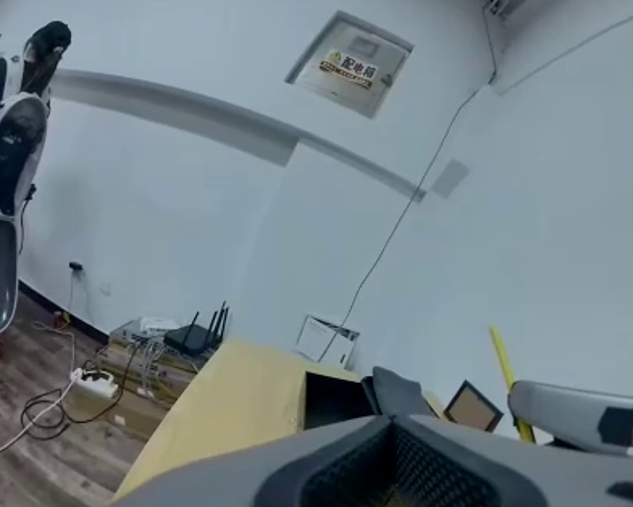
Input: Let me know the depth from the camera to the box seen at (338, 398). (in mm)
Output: 434 millimetres
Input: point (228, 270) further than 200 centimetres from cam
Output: Nope
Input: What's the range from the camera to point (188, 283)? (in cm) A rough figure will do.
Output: 127 centimetres
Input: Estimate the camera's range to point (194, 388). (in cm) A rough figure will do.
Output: 37 centimetres
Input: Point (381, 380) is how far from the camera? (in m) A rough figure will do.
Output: 0.41 metres
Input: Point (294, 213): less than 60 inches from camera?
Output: Yep
